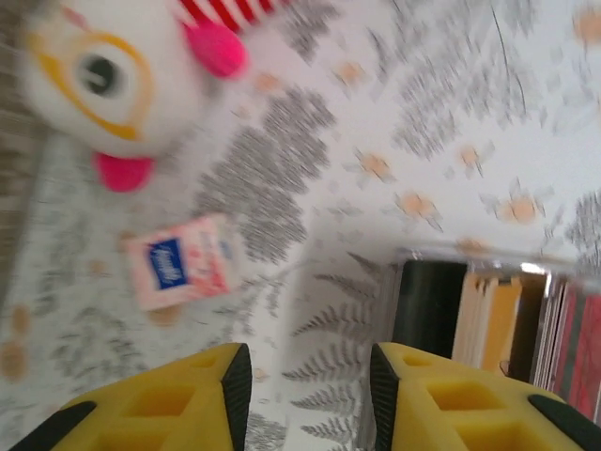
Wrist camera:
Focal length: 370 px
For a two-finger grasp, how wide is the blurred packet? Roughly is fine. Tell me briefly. Side to side, the width of the blurred packet is about 5cm.
